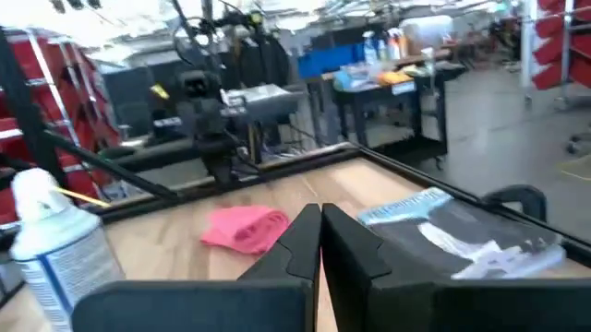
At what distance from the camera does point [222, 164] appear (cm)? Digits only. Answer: 76
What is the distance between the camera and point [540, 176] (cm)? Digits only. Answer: 240
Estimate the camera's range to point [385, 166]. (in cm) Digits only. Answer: 71
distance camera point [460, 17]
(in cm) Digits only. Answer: 439
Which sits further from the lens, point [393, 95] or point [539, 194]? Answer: point [393, 95]
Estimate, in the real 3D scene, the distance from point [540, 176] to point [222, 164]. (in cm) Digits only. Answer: 272
